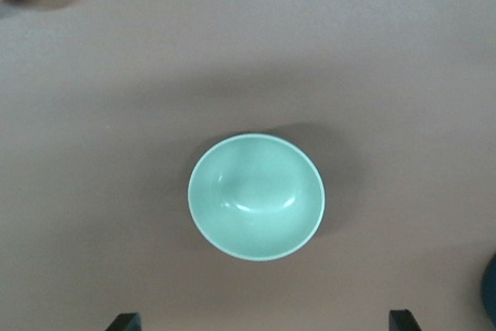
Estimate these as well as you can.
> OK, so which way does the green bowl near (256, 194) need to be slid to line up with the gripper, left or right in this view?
right
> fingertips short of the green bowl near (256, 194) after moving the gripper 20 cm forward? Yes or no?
yes
